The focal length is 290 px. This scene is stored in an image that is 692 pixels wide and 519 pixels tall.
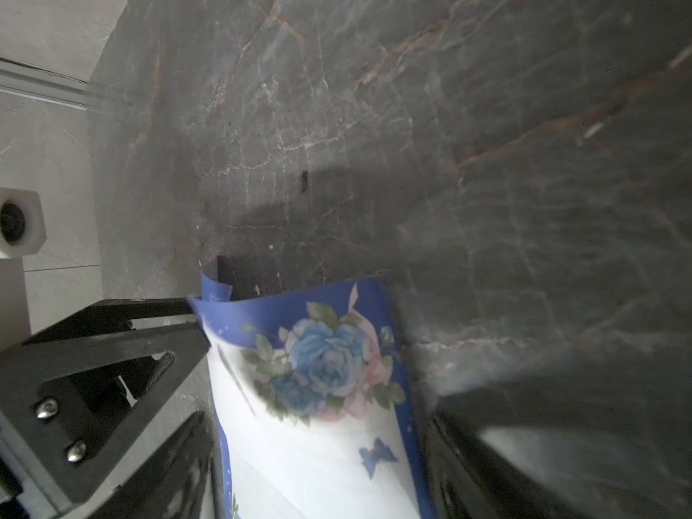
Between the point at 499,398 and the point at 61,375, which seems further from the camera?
the point at 61,375

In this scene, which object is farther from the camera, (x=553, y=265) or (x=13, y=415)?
(x=13, y=415)

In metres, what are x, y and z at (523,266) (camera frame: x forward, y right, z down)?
(0.081, 0.046, 0.002)

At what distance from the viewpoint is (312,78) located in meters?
0.120

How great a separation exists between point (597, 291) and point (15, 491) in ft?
0.677

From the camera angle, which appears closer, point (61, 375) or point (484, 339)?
point (484, 339)

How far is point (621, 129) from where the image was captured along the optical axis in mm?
68

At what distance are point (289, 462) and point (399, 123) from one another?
0.128 m

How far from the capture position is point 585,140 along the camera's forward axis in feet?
0.233

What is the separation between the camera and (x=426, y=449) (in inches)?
3.76

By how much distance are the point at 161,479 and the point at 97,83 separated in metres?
0.493

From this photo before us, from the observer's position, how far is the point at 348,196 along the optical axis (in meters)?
0.114

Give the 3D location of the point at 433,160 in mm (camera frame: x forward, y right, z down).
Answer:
(92, 26, -28)

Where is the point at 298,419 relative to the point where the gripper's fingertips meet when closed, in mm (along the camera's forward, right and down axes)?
(14, -8, 6)

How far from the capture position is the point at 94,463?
0.114m

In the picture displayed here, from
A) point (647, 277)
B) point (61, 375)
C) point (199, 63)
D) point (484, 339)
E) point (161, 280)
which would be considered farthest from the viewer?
point (161, 280)

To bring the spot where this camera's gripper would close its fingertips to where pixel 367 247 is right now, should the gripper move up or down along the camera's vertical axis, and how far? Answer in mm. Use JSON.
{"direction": "up", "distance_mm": 55}

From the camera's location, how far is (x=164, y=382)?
0.426ft

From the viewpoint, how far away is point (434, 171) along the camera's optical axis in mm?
93

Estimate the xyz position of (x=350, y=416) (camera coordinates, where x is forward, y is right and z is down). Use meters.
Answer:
(0.099, 0.001, 0.050)

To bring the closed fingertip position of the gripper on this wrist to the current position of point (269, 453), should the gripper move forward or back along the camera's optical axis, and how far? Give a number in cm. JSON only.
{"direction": "forward", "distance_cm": 3.1}

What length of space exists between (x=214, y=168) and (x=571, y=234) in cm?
17.9

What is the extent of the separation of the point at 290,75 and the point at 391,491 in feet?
0.510

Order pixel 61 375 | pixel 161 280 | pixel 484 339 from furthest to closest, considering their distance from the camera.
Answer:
pixel 161 280 > pixel 61 375 > pixel 484 339

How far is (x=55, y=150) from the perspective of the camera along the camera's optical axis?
0.456 m

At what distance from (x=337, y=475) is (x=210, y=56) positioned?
0.696ft

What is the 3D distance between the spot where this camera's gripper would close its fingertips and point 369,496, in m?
0.030
